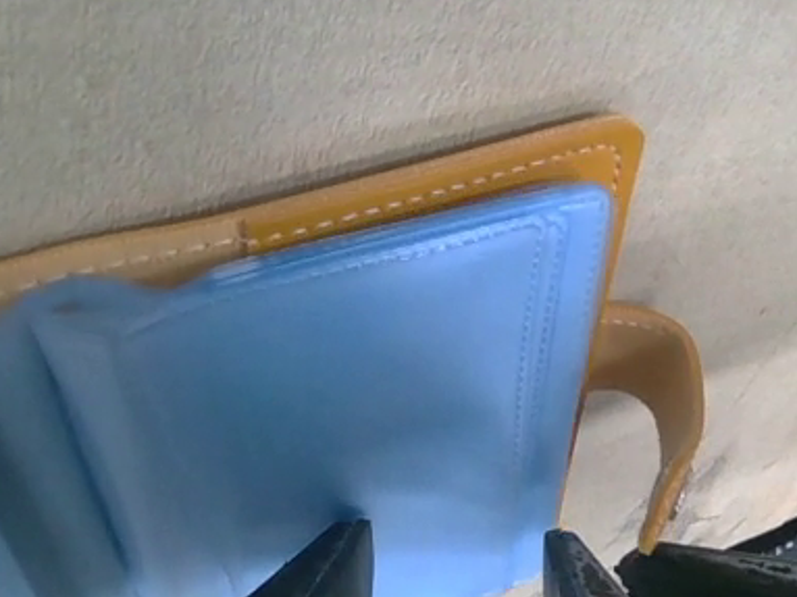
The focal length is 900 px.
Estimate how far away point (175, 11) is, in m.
0.087
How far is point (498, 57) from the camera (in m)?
0.111
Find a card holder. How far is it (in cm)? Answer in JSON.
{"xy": [302, 394], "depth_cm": 12.0}
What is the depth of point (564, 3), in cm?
11.1
